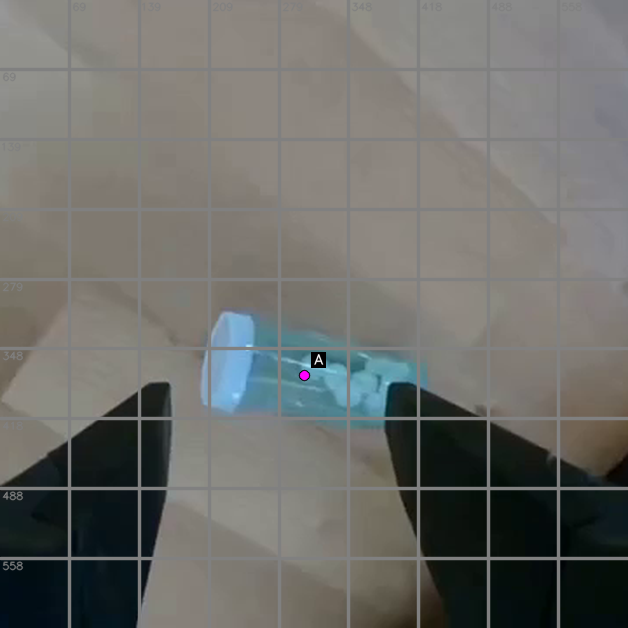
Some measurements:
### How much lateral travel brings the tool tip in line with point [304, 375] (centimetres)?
right 0.9 cm

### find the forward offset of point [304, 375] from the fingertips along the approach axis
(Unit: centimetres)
4.7 cm

